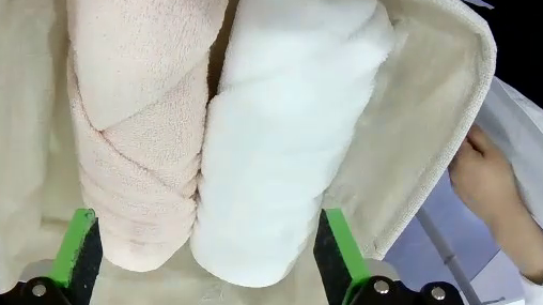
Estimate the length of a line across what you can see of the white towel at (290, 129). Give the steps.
True size ≈ 7.0 cm
Edges: (210, 106), (348, 146)
Size in the image = √((348 − 210)² + (146 − 106)²) = 144 px
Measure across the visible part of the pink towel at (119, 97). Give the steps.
True size ≈ 6.8 cm
Edges: (70, 98), (208, 96)
Size in the image = √((208 − 70)² + (98 − 96)²) = 138 px
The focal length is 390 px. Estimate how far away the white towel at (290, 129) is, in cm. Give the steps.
Distance from the camera = focal length × true size ÷ size in the image = 390 × 7.0 ÷ 144 = 19.0 cm
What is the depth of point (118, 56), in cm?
15.7
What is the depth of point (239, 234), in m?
0.214
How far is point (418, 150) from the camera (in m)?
0.196
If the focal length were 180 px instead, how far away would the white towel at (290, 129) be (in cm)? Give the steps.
Distance from the camera = focal length × true size ÷ size in the image = 180 × 7.0 ÷ 144 = 8.8 cm
